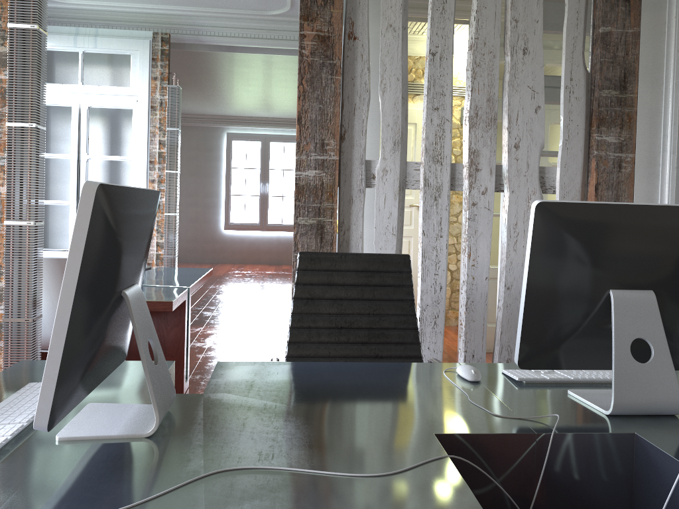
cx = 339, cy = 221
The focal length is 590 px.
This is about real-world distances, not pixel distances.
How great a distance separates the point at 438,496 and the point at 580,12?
2.28m

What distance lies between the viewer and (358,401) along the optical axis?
4.50 ft

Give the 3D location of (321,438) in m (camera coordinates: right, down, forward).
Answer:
(-0.04, 0.42, 1.15)

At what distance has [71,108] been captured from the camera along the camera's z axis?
576 cm

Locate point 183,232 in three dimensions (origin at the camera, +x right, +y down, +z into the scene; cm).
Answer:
(-318, 22, 1197)

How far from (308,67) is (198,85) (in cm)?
696

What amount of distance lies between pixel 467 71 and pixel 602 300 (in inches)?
55.2

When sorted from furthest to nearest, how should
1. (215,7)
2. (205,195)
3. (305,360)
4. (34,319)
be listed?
(205,195) → (215,7) → (34,319) → (305,360)

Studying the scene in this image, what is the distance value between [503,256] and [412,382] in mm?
1158

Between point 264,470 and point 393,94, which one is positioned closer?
point 264,470

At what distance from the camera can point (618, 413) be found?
51.9 inches

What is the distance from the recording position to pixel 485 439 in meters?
1.20

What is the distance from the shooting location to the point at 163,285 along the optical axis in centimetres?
377

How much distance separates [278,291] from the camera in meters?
8.27

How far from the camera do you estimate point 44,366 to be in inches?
62.3

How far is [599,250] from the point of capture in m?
1.37

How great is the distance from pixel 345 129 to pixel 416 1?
279cm

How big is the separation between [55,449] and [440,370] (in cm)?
101

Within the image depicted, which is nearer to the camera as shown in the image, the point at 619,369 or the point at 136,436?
the point at 136,436

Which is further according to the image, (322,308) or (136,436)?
(322,308)

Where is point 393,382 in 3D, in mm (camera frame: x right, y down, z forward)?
(141, 421, 1533)

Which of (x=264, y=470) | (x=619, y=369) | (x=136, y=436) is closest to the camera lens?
(x=264, y=470)

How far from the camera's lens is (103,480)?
3.11 ft
